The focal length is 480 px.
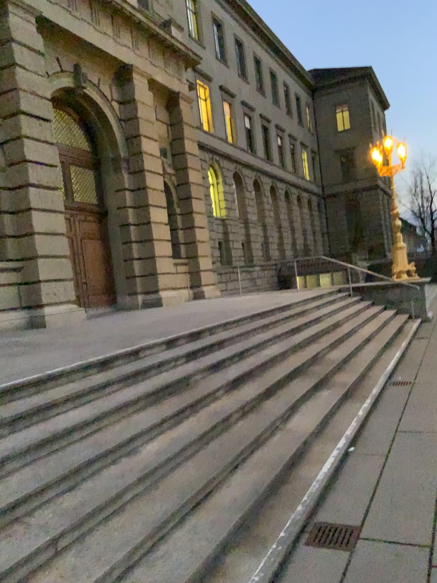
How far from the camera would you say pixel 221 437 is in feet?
13.2

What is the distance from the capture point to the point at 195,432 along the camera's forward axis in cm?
389

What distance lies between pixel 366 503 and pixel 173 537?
60.6 inches

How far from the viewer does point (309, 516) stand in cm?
340

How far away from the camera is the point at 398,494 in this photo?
11.9 ft

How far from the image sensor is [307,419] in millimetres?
4766

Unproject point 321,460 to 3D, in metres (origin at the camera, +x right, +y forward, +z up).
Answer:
(0.90, 4.23, -1.52)

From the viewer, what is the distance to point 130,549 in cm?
256

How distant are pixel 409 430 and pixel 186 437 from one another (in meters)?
2.43

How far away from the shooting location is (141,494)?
3119mm

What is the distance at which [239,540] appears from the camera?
117 inches

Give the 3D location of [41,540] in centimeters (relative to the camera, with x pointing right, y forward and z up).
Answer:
(-92, 252, -132)

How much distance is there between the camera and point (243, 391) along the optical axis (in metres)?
4.83

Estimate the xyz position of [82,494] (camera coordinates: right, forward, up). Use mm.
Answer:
(-825, 2949, -1271)
